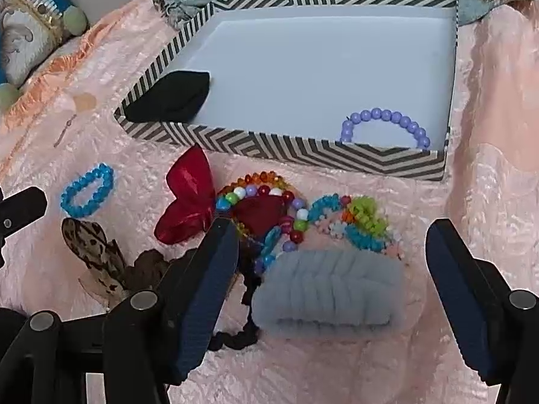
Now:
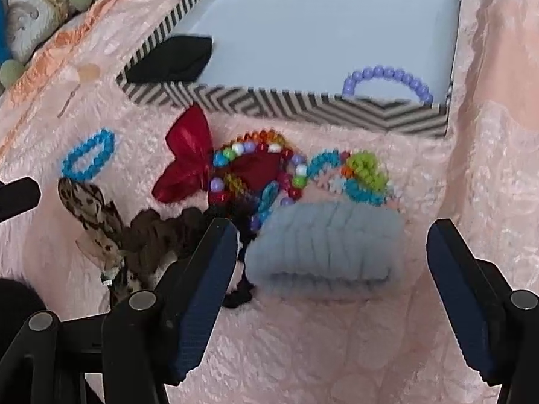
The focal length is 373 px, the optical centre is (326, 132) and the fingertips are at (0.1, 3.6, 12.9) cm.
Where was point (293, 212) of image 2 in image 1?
[297, 258]
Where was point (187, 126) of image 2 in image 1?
[187, 167]
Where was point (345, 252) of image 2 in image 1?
[349, 297]
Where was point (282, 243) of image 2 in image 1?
[287, 289]
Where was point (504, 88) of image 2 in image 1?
[499, 131]
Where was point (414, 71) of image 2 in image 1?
[412, 114]
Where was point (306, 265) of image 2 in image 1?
[311, 310]
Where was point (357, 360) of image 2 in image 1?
[360, 397]
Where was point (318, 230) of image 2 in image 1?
[322, 276]
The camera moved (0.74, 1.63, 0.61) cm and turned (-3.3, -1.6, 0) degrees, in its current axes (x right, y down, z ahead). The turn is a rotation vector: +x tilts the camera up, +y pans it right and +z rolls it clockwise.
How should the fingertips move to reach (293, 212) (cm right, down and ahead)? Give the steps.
Match in image 1: (297, 258)
Lens distortion: too large to triangulate
Depth ≈ 19.8 cm
Right of the camera ≈ -1.8 cm
Down from the camera ≈ 4.4 cm
Offset = (right, down, depth) - fingertips = (-1.8, 4.4, 19.8) - (0.1, 3.6, 12.9) = (-1.9, 0.8, 6.9) cm
Between the fingers? no
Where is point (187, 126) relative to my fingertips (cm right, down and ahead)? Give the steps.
Match in image 1: (187, 167)
Lens distortion: too large to triangulate
Depth ≈ 27.3 cm
Right of the camera ≈ -10.7 cm
Down from the camera ≈ -0.4 cm
Offset = (right, down, depth) - fingertips = (-10.7, -0.4, 27.3) - (0.1, 3.6, 12.9) = (-10.8, -4.0, 14.4) cm
Between the fingers? no
